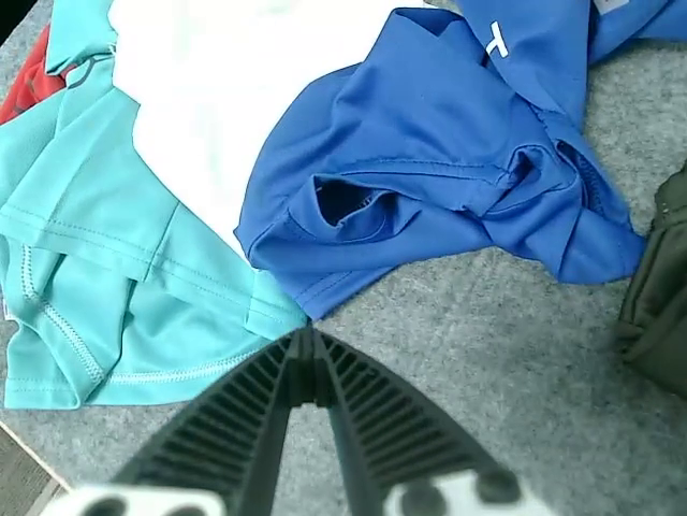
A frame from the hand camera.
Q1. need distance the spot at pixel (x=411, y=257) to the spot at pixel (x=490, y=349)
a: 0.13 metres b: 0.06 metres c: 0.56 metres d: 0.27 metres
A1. b

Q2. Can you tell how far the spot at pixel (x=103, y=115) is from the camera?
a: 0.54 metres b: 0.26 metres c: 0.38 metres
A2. b

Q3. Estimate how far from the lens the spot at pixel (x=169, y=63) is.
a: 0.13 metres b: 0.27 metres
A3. b

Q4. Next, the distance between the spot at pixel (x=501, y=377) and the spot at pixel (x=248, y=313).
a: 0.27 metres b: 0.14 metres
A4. b

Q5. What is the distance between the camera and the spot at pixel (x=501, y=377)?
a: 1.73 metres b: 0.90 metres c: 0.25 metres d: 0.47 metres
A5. c

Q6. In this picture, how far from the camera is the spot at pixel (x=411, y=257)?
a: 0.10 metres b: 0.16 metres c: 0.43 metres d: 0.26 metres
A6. d

